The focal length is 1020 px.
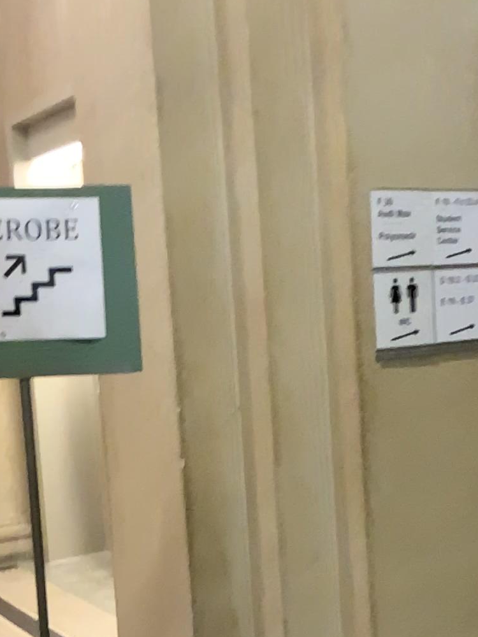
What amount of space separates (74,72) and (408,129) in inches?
40.0

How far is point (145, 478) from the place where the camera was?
2864mm

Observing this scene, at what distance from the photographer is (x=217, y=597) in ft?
9.44

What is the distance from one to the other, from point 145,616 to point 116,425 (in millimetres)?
574

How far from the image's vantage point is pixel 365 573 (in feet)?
9.05

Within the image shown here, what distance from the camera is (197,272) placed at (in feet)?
9.27

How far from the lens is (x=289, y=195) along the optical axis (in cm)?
275

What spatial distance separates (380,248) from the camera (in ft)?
9.01

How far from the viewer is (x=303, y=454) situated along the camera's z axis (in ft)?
9.23

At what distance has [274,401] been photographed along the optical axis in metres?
2.80

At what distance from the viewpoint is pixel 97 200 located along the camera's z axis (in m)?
2.23

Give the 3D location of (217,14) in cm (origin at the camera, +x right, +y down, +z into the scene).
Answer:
(-5, -80, 280)

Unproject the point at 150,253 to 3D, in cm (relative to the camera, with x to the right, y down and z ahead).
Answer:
(-25, -18, 292)

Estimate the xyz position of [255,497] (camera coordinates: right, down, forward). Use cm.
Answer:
(5, 50, 282)

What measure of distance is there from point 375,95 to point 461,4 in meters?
0.40
